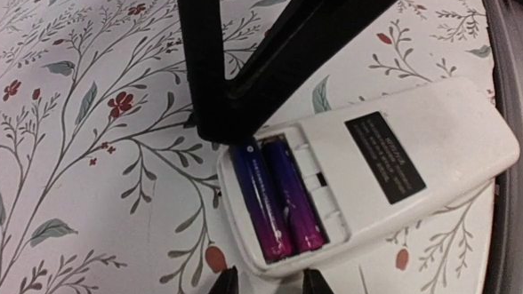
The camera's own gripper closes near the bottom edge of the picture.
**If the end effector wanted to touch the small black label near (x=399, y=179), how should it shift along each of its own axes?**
4.7 cm to the right, then 2.6 cm up, then 2.2 cm forward

